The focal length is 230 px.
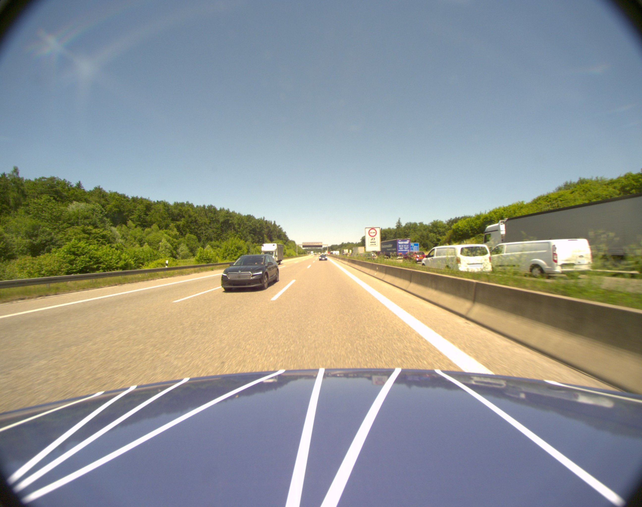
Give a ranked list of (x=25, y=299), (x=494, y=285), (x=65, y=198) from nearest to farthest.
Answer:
(x=494, y=285)
(x=25, y=299)
(x=65, y=198)

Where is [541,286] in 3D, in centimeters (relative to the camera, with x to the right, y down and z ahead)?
(476, 66, 490)

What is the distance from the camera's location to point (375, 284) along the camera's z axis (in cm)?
1179

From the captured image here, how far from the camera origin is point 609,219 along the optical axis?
11509 mm

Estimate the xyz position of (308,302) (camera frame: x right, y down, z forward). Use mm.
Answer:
(-462, 1576, 7573)

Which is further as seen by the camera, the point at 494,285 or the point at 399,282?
the point at 399,282

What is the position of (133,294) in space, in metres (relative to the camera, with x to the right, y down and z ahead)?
(-8.89, 1.82, 10.63)

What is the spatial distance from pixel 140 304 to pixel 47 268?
21804mm

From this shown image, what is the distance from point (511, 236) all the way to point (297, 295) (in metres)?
18.9

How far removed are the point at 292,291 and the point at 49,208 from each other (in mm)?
52481

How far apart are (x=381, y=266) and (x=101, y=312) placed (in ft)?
41.5

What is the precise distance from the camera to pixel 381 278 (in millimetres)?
12414

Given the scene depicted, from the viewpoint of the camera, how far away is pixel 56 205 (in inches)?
1468

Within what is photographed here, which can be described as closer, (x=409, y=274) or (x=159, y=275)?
(x=409, y=274)

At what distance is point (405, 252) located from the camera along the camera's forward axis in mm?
42934

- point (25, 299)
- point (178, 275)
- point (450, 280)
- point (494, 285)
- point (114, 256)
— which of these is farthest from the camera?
point (114, 256)

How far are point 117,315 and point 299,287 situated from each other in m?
6.63

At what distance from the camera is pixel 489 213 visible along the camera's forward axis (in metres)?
40.3

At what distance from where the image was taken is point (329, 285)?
11.8 meters

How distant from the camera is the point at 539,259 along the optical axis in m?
11.5

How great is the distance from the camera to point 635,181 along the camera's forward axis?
72.8 ft

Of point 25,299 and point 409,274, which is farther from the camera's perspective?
point 25,299

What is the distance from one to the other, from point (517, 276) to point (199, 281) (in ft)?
54.5
